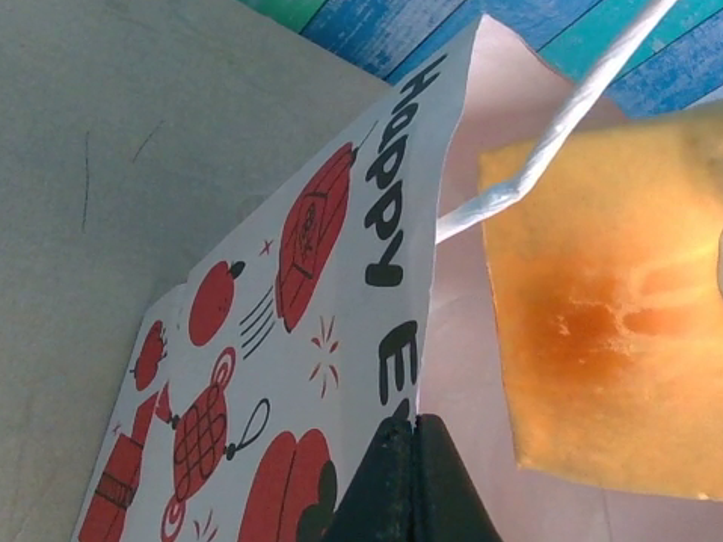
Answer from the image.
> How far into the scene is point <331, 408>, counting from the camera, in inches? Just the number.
5.7
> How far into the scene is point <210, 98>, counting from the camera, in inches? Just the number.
16.6
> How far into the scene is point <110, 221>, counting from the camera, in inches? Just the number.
13.7
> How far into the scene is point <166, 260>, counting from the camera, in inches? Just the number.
14.2
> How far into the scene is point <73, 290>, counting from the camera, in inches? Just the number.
12.7
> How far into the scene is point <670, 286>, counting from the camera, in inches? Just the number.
5.2
